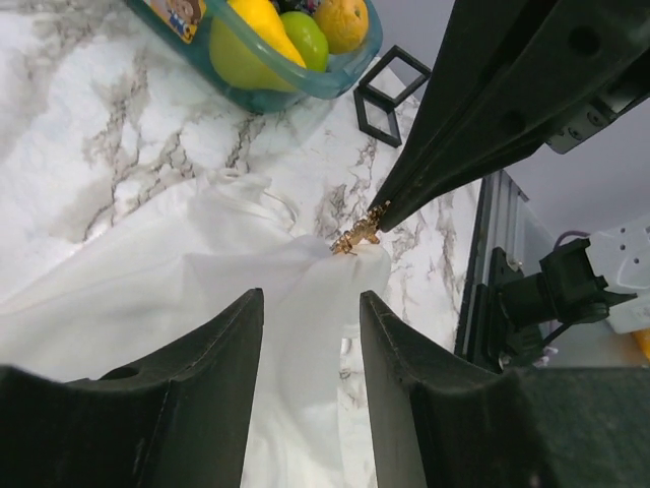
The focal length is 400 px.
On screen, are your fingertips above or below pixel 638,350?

Above.

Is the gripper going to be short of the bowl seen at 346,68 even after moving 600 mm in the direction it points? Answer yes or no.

No.

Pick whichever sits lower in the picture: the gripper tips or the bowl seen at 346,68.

The gripper tips.

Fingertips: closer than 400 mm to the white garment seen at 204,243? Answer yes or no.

Yes.

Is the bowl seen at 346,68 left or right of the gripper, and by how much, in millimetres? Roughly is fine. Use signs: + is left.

-25

